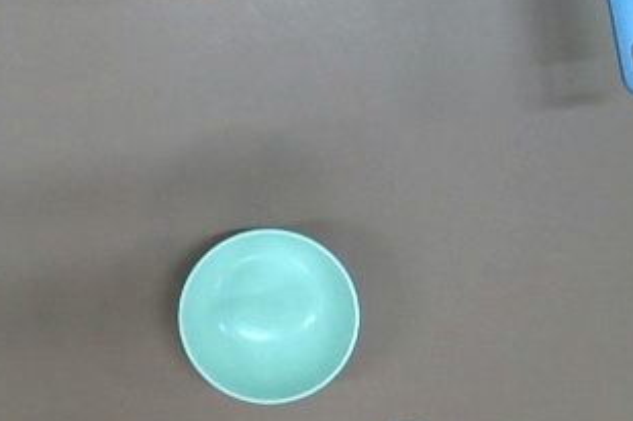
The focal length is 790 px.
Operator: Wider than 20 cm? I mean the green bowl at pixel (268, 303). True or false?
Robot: false
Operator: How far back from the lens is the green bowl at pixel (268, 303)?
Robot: 24.9 in, roughly.
